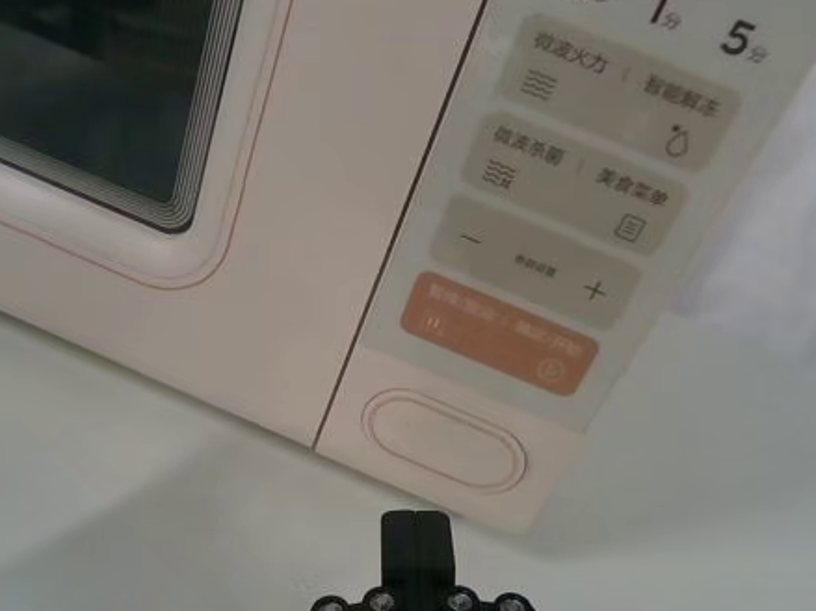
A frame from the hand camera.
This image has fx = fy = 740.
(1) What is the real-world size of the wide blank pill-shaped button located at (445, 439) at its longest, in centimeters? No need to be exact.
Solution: 6 centimeters, roughly.
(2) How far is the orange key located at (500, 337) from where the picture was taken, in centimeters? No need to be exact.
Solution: Its depth is about 23 centimeters.
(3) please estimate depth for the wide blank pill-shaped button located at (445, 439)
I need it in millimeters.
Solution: The depth is 249 millimeters.
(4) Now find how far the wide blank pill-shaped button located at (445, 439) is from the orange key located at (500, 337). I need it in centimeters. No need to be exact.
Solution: That's roughly 5 centimeters.
